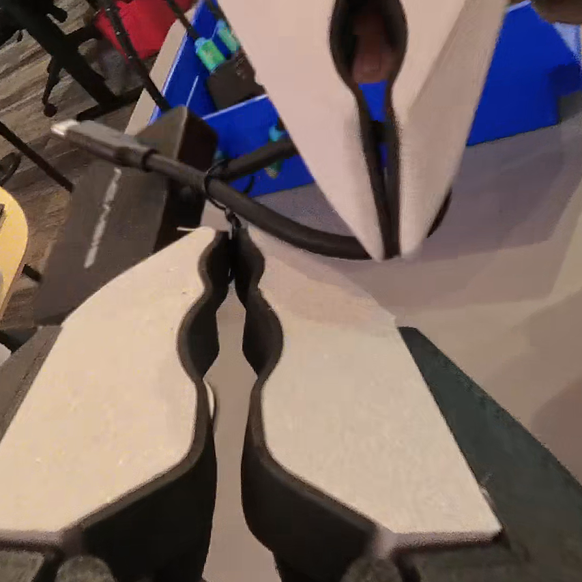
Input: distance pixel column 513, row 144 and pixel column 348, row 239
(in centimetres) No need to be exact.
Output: 30 centimetres.
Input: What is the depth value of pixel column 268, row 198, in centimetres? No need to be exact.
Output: 48 centimetres.
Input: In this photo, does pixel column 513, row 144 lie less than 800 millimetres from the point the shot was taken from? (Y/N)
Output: Y.
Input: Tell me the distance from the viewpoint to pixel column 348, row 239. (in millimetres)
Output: 119 millimetres.
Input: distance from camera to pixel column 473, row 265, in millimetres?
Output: 346 millimetres.
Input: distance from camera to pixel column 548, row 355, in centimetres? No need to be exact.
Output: 30 centimetres.
